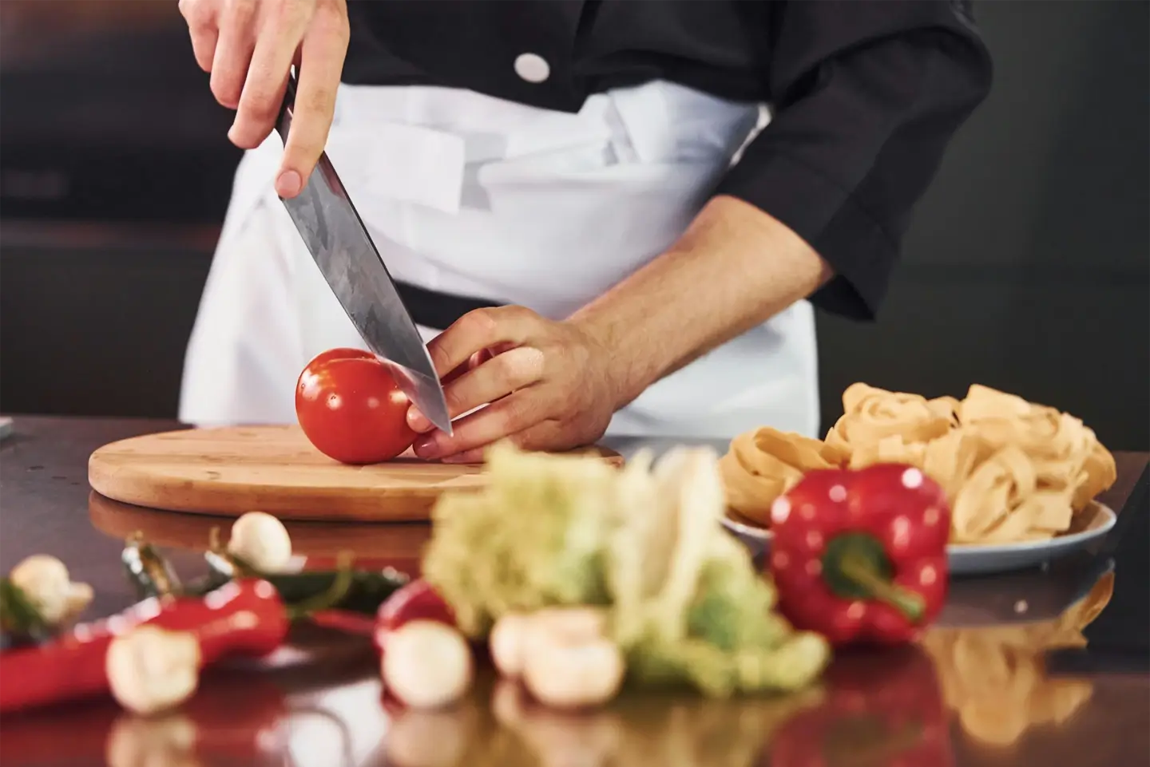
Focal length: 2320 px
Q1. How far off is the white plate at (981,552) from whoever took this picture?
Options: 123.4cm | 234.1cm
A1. 123.4cm

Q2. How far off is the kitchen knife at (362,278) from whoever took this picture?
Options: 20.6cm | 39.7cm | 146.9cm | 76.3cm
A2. 146.9cm

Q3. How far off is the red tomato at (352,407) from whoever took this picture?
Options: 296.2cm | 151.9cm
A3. 151.9cm

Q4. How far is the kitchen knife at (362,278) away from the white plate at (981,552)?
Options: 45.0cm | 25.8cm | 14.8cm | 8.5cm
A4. 45.0cm

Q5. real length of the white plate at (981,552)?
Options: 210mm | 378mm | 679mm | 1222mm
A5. 210mm

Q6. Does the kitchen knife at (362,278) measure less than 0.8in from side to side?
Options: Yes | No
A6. No

